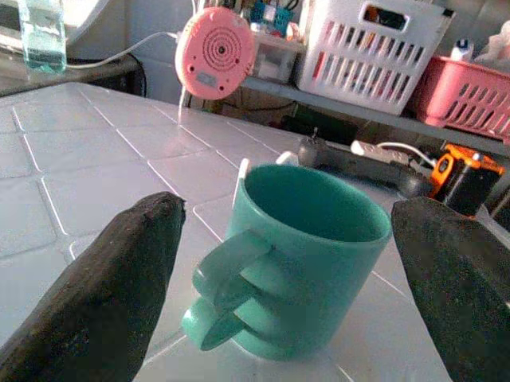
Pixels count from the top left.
From where the picture was taken, the teal plastic mug seen at (307, 259) is about 14.4 cm away.
Tip to tip, the teal plastic mug seen at (307, 259) measures about 11.8 cm.
